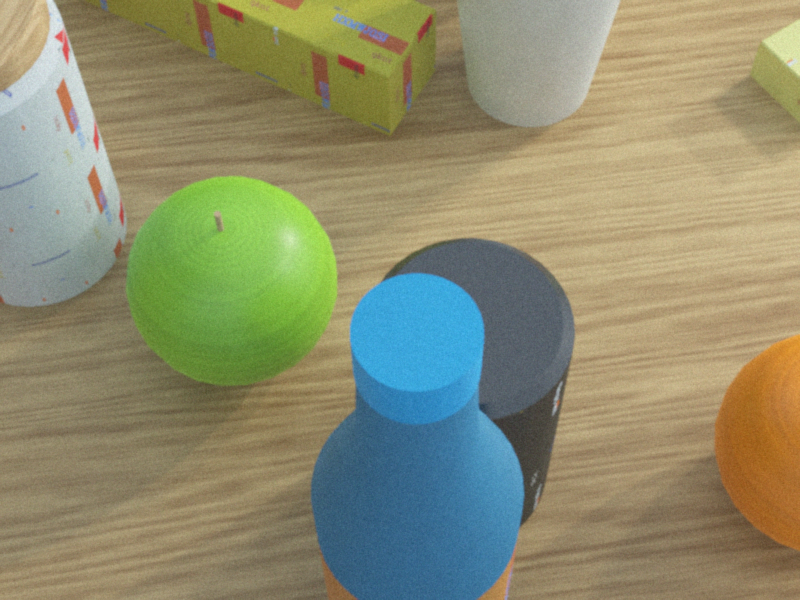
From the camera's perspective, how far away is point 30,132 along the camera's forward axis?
486mm

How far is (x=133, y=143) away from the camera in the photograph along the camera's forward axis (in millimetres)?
621

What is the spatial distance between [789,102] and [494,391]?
0.891ft

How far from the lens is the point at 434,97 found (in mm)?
632

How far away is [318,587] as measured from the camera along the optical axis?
1.701ft

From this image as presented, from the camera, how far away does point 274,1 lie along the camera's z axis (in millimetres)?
606

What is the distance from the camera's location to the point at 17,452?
54.7 centimetres

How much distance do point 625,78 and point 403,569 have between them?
0.33 metres

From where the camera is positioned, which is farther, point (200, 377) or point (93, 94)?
point (93, 94)

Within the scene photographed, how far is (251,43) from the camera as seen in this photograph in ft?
2.03

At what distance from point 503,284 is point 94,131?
0.612ft

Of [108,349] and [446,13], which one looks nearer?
[108,349]

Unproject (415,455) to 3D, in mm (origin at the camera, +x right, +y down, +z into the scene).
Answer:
(4, 37, 332)

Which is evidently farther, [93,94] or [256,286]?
[93,94]

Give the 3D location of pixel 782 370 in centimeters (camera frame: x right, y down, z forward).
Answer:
(13.4, 2.5, 48.6)

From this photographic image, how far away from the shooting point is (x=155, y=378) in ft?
1.85

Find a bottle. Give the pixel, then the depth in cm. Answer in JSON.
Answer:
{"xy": [417, 457], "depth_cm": 33.3}

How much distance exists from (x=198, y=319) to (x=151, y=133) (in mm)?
150
